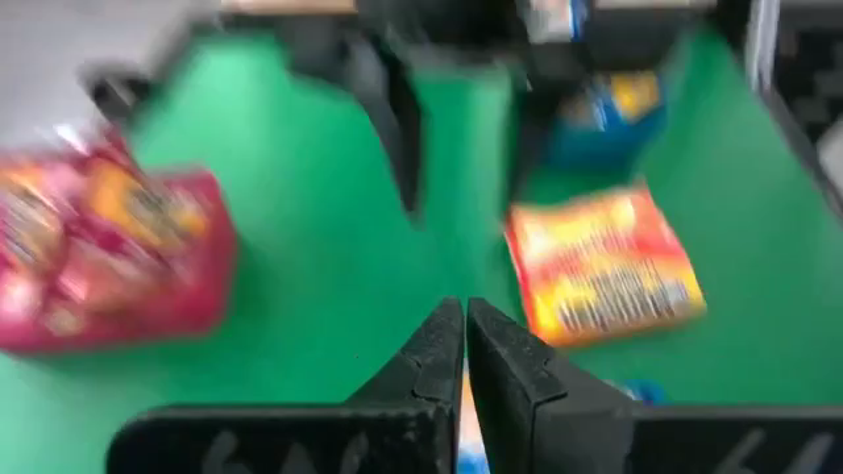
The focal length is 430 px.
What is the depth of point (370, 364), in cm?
31.1
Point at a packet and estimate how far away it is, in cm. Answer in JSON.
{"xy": [607, 281], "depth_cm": 30.4}
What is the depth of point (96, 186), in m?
0.268
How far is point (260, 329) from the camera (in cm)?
33.4
